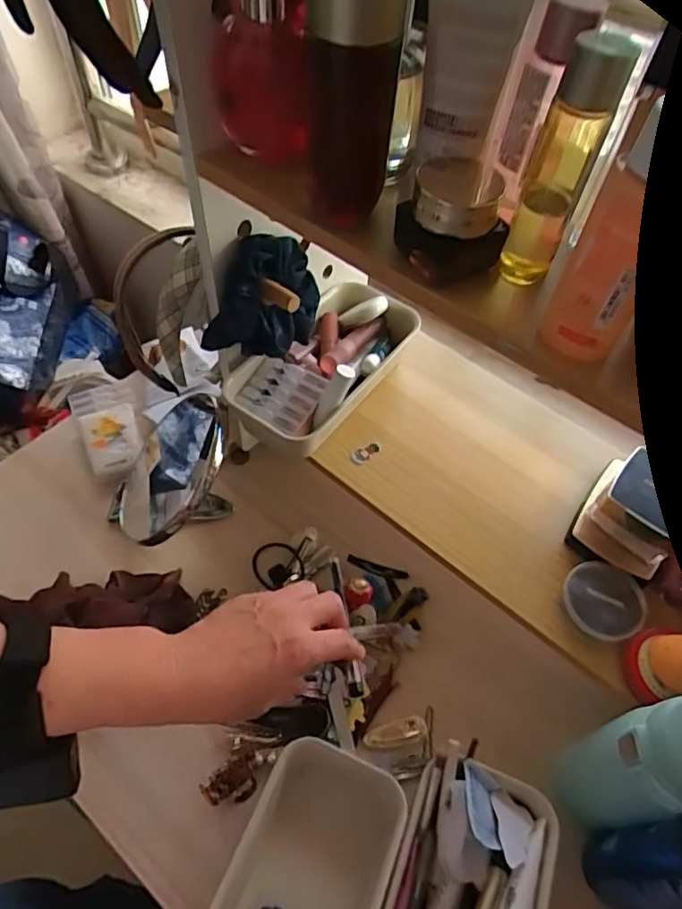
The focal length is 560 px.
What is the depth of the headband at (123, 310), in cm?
50.2
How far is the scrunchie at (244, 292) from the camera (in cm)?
45.6
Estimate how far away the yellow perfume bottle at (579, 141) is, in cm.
27.1
